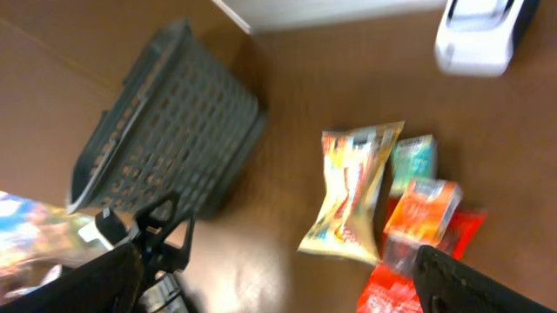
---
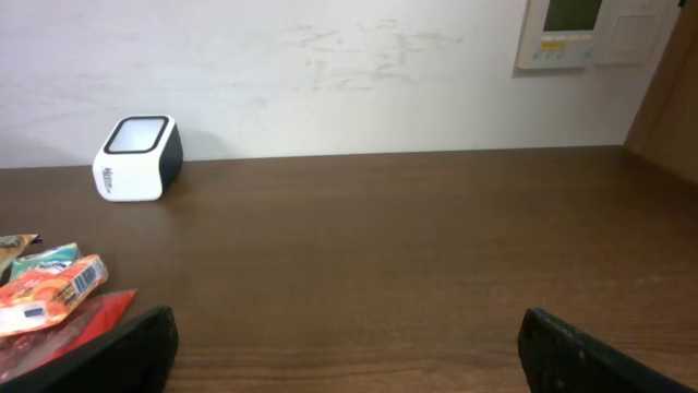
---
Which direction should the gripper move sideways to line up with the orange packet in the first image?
right
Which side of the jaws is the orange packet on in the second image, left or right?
left
